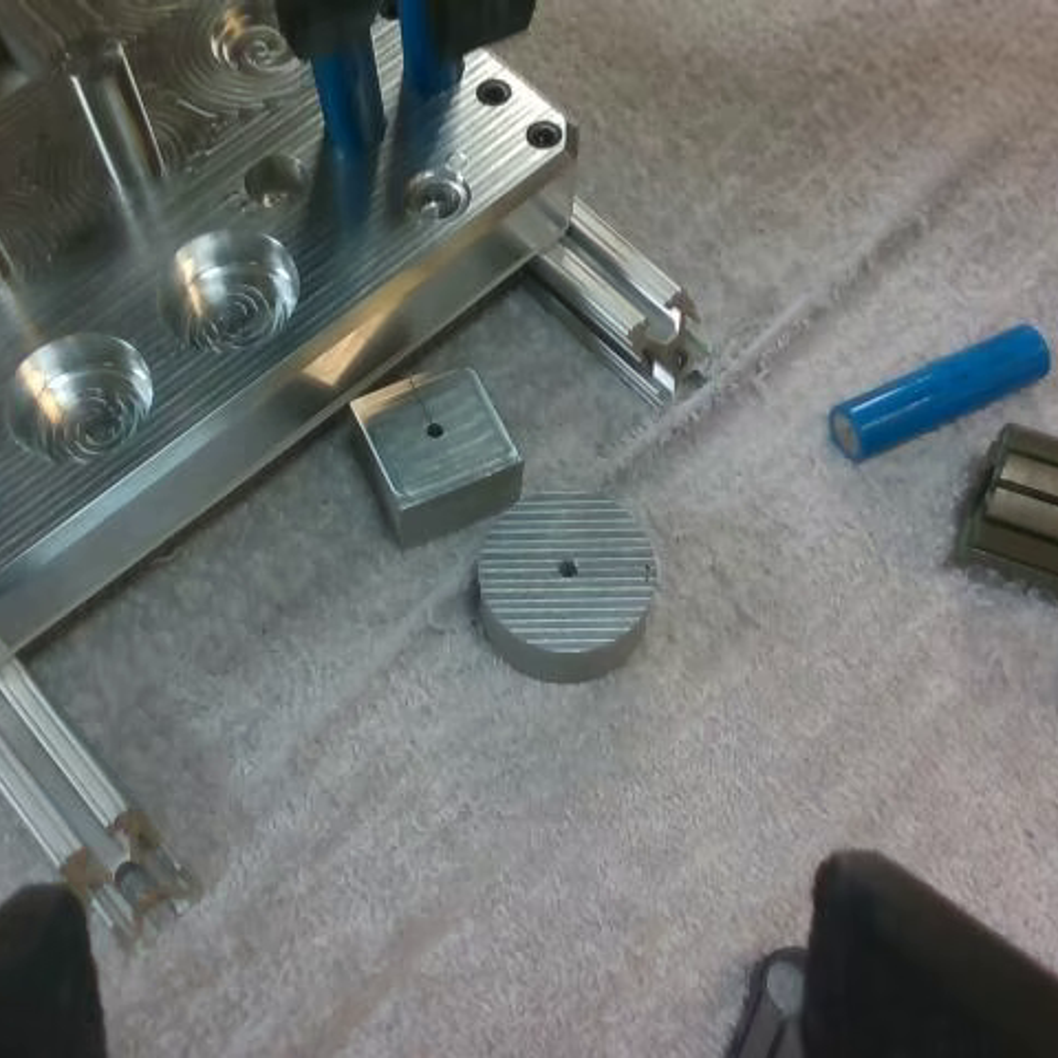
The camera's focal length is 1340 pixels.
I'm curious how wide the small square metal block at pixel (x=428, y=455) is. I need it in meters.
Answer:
Approximately 0.042 meters.
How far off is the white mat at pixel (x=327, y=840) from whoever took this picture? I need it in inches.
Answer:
It's 14.8 inches away.
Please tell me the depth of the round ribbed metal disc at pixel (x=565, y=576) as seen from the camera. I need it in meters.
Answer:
Maybe 0.374 meters.
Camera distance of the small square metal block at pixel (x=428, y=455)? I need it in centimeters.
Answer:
Around 39.0 centimeters.
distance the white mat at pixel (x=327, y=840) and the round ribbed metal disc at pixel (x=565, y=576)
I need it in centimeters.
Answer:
About 9.9 centimeters, straight-line.
